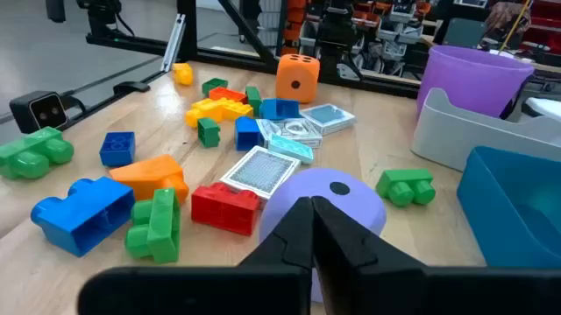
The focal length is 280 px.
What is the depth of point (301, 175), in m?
0.243
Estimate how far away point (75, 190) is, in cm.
26.5
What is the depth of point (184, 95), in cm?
54.1
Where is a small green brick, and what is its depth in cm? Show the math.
Pixel: (404, 186)
Endpoints: (405, 170), (406, 205)
Apparent span = sqrt((406 - 405)^2 + (205 - 170)^2) = 35 px
True span: about 4.4 cm
Distance = focal length * true span / apparent span = 280 * 4.4 / 35 = 35.2 cm
